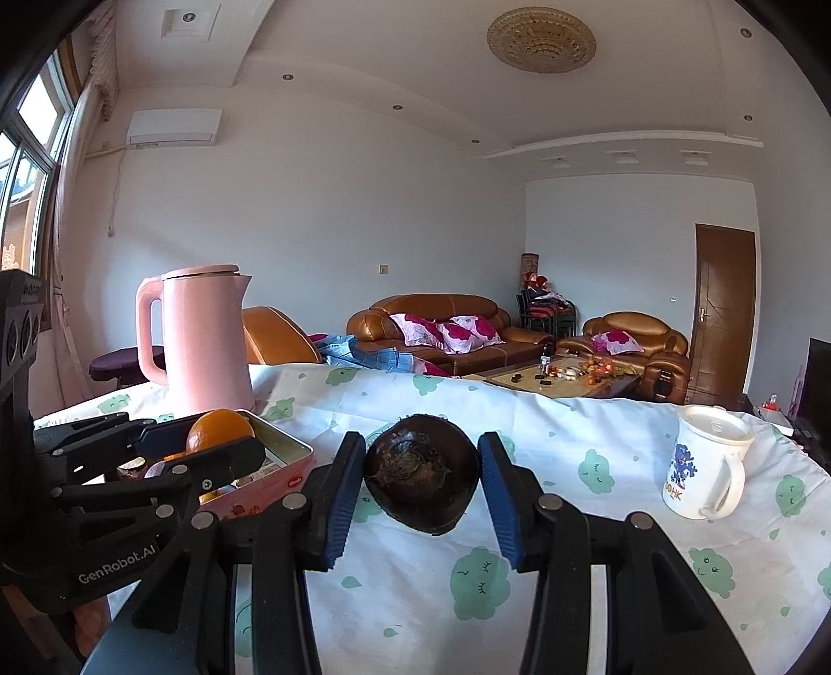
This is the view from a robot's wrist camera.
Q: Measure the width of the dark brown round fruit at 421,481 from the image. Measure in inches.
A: About 1.7in, judging by the image.
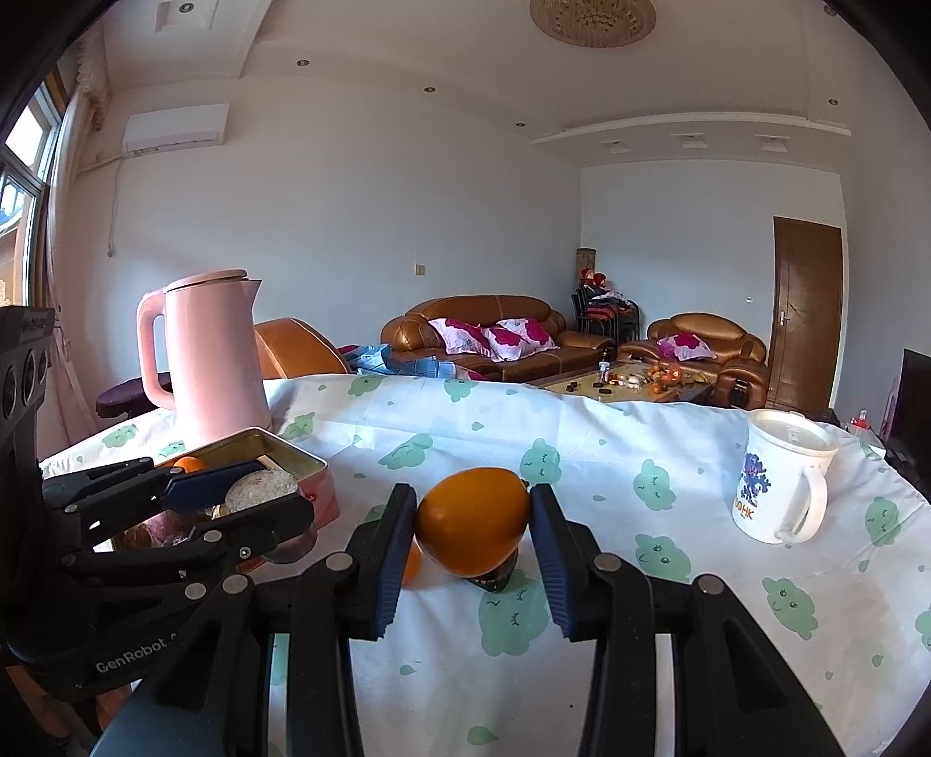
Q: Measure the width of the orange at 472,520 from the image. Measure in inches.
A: About 1.4in, judging by the image.
